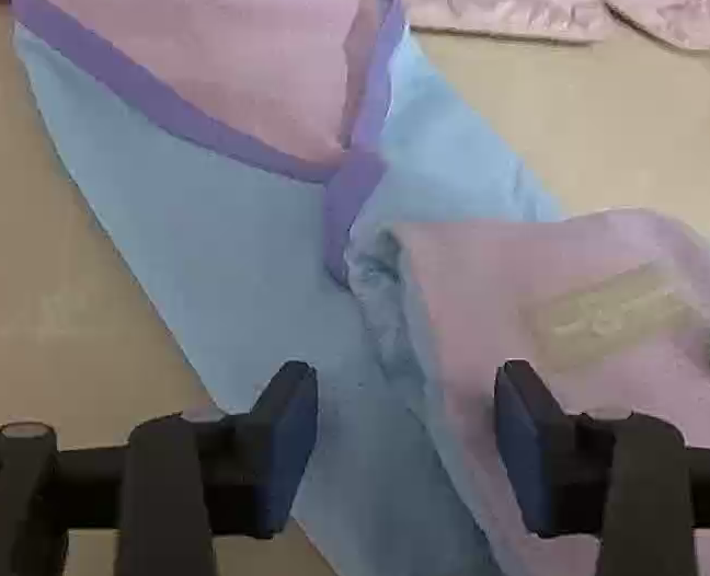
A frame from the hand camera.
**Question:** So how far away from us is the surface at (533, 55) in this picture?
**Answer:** ~15.0 in.

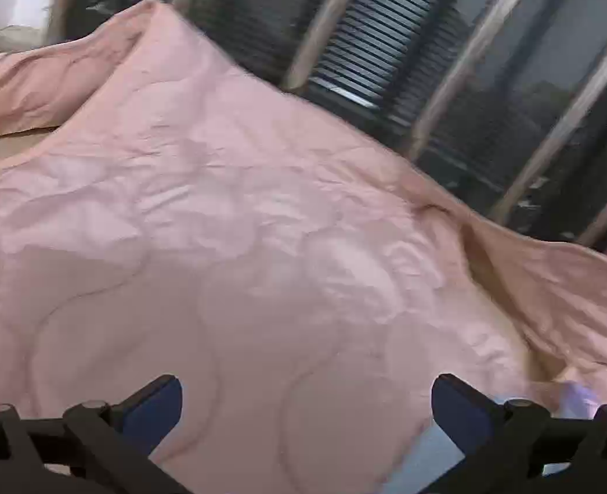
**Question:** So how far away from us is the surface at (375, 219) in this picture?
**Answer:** ~13.2 in.

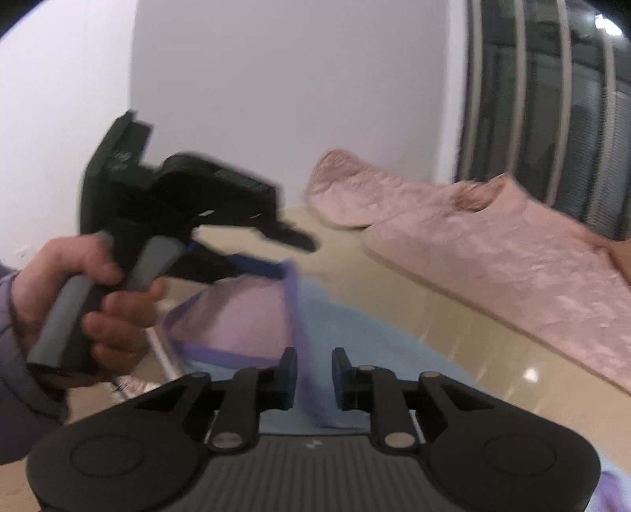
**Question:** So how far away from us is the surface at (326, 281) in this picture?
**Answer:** ~12.4 in.

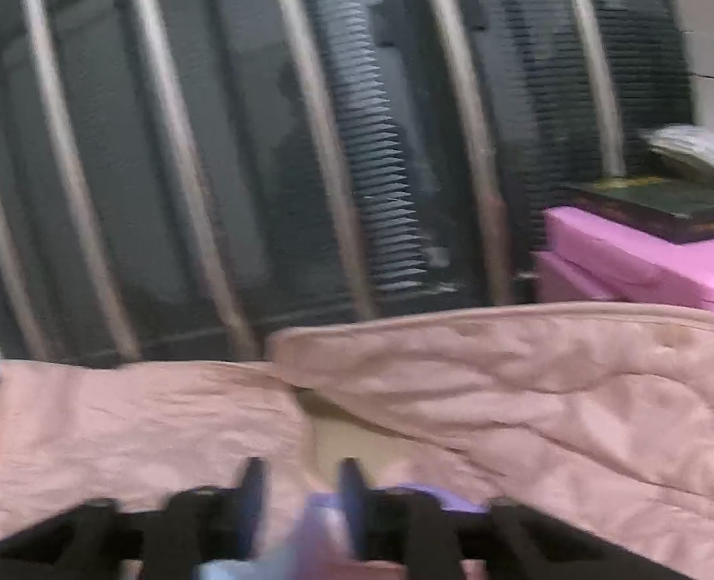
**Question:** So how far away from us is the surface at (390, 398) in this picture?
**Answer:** ~11.0 in.

